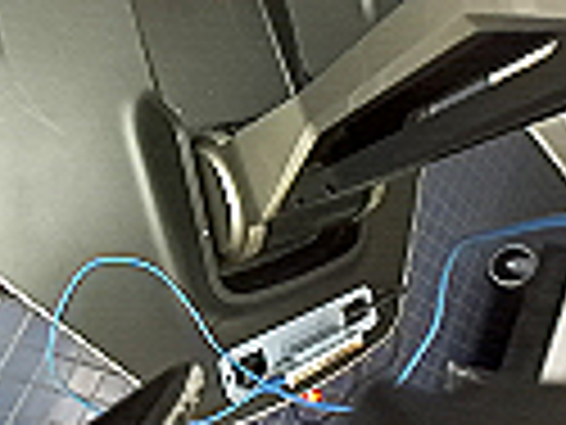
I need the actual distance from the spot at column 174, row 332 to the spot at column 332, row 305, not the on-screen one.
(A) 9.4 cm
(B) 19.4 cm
(B)
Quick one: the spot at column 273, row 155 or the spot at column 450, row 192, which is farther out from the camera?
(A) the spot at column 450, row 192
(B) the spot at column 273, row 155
(A)
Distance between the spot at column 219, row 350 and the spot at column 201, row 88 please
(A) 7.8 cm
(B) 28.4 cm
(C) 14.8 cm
(B)
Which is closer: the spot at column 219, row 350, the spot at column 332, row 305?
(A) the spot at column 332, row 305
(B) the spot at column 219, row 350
(B)
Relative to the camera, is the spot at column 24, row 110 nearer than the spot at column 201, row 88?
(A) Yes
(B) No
(A)
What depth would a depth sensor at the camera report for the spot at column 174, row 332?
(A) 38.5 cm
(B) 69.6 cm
(A)
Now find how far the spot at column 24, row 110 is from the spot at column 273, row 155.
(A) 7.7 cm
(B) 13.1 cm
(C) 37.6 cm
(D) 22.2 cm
(D)
